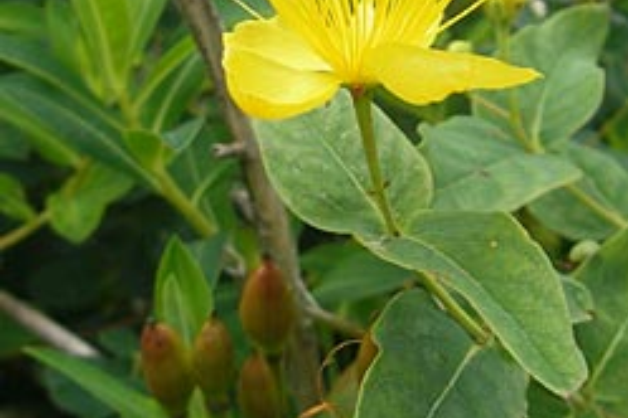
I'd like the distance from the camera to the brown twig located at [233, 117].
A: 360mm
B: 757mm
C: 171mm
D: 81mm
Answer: A
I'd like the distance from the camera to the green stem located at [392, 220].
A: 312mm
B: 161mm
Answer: A
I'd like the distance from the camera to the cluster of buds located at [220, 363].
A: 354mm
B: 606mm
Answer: A
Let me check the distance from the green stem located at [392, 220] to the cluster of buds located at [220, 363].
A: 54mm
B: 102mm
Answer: A
